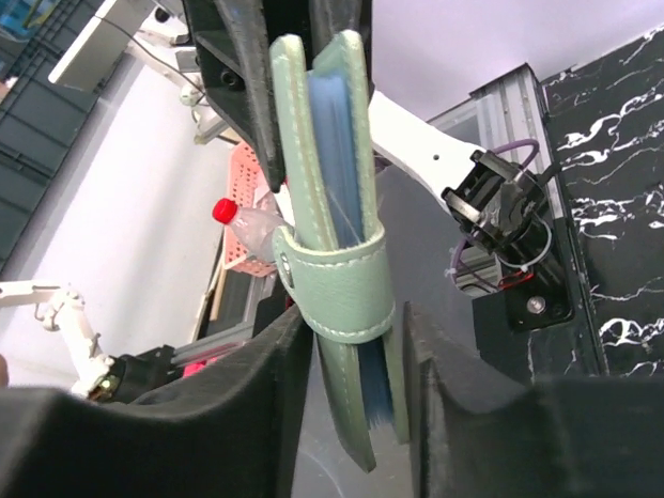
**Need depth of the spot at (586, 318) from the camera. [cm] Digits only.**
44

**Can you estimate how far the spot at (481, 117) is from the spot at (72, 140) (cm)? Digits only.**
213

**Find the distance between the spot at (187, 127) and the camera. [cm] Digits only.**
267

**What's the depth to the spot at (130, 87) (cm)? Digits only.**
256

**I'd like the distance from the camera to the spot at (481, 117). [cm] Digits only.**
68

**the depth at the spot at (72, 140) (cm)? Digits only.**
225

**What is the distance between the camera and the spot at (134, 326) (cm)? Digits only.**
216

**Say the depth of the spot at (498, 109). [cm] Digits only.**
66

